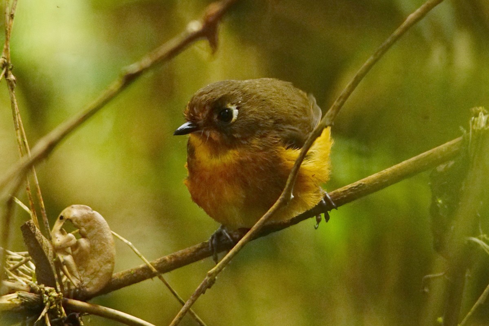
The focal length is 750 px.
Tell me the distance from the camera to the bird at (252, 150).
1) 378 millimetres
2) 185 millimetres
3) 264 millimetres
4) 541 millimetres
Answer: 1
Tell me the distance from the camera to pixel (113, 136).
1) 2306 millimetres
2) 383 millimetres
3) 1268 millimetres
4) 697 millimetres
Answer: 2
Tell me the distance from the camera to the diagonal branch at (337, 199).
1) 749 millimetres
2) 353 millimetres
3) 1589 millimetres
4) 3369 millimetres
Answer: 2
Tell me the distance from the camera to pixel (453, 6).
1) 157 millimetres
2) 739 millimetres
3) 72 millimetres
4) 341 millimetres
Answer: 4
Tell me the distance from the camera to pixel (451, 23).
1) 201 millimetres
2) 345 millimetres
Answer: 2
